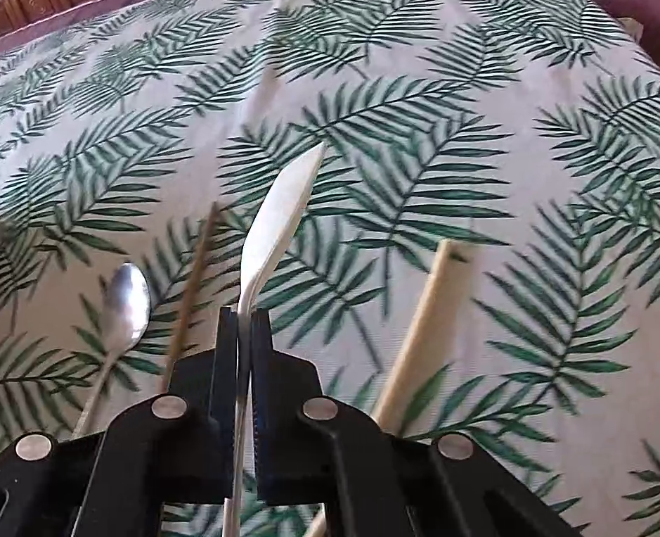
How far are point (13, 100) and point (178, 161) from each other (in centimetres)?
33.5

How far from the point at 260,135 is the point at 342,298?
0.133m

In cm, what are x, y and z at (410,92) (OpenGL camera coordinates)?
(5.8, 11.6, -27.3)

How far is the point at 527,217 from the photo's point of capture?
0.205 m

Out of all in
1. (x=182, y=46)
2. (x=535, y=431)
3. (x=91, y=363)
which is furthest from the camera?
(x=182, y=46)

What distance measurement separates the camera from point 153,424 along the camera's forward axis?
2.90 inches

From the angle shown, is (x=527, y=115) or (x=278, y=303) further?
(x=527, y=115)

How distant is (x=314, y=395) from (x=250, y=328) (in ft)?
0.102

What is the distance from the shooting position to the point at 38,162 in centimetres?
29.5

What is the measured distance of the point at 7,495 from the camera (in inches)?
1.95

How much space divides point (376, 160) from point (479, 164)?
0.059 metres

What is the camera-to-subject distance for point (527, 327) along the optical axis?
0.173 meters

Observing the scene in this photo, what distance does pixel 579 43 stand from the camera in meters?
0.291

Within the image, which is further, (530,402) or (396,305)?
(396,305)

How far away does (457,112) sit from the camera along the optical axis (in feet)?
0.840

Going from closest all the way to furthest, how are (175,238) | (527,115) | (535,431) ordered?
(535,431)
(175,238)
(527,115)

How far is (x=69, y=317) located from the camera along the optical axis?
0.204m

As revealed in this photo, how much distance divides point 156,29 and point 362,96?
0.306m

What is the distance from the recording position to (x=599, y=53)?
28.1 cm

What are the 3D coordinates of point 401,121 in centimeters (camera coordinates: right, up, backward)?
(4.7, 8.9, -25.8)

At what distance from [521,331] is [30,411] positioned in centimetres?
23.3

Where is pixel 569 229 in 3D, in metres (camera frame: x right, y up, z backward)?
(0.124, 0.016, -0.197)
